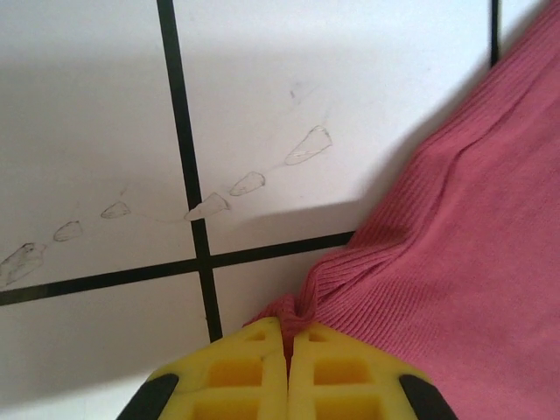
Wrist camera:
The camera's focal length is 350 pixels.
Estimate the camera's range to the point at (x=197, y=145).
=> 9.4 cm
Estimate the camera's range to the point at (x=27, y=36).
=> 8.1 cm
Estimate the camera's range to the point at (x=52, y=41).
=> 8.2 cm
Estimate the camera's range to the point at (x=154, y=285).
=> 9.7 cm
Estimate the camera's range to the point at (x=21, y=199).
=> 8.6 cm
